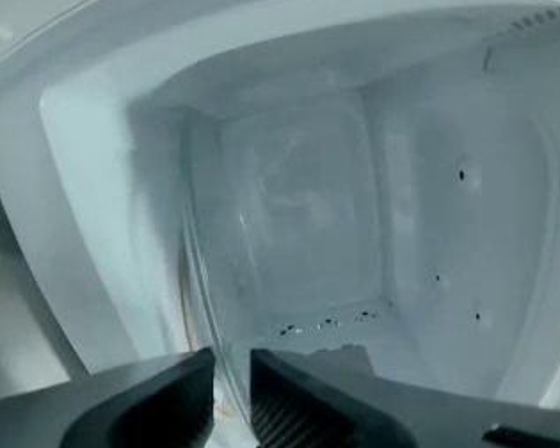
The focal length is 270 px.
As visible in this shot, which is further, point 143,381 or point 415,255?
point 415,255

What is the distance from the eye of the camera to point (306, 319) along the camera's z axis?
351 millimetres

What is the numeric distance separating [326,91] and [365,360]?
11.64 inches

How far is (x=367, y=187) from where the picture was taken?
12.57 inches

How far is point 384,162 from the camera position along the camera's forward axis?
289 millimetres

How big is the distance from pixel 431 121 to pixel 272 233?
0.206m

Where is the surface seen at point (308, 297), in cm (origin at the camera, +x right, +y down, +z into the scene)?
(3.9, 9.8, 35.6)

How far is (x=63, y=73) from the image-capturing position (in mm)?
46

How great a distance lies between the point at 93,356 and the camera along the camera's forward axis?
0.080 meters

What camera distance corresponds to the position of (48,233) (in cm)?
6.2

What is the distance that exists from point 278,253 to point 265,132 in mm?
147

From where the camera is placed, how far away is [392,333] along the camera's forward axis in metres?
0.310

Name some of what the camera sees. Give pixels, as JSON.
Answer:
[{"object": "clear glass turntable plate", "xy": [201, 287]}]

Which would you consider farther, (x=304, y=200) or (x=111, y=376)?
(x=304, y=200)

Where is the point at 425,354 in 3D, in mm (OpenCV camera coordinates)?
(164, 142, 272)

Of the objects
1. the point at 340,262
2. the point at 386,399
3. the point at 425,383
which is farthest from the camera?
the point at 340,262

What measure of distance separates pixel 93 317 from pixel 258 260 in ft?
0.869

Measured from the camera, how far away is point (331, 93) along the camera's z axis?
0.280m
